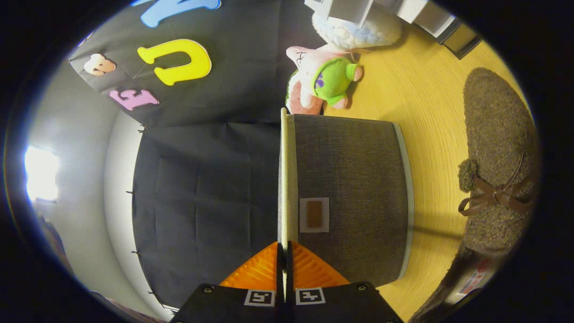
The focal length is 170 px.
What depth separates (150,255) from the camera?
80.3cm

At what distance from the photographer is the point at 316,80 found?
1.090 ft

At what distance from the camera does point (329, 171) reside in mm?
175

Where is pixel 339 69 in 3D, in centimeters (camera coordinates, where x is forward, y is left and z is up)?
(30.3, -10.7, 21.9)

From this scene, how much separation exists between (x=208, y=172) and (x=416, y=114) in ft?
3.453

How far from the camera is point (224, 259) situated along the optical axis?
2.798ft

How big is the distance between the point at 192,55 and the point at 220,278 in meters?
1.366

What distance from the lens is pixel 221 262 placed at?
847mm

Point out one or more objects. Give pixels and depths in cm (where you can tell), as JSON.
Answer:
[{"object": "grey fabric storage box", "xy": [351, 197], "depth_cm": 16.9}, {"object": "pink-and-green plush toy", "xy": [322, 82], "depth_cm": 32.9}, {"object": "brown fuzzy shoe", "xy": [497, 154]}, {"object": "yellow wooden tabletop", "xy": [421, 106], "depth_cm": 17.1}, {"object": "ribbon bow", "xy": [495, 197]}]

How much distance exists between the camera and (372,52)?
0.843ft

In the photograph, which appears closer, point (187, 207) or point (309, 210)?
point (309, 210)

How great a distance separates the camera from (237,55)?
0.506m

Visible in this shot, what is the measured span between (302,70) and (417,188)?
14.08 inches

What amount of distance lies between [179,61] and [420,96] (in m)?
0.782

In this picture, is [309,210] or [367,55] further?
[367,55]

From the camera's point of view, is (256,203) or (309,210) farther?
(256,203)

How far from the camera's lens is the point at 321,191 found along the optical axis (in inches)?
6.58

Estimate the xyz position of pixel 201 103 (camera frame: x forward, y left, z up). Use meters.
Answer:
(0.834, 0.463, 0.369)
